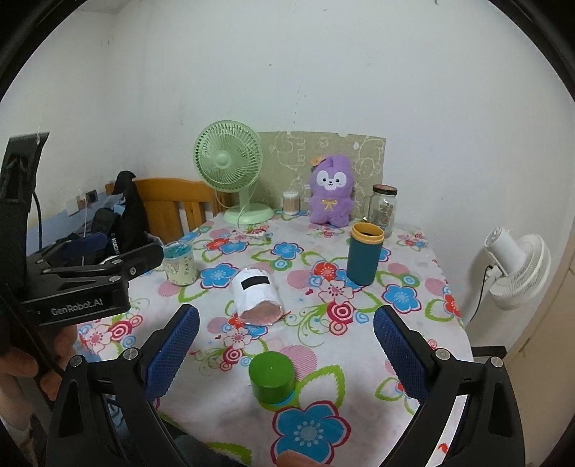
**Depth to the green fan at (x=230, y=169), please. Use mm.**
580 mm.

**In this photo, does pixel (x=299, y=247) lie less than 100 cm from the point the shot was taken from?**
Yes.

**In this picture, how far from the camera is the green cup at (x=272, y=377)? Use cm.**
20.3 cm.

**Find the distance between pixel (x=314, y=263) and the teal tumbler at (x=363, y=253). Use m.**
0.135 m.

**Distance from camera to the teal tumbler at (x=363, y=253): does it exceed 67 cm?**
No.

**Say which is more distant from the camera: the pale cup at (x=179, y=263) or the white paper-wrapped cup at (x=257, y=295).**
The pale cup.

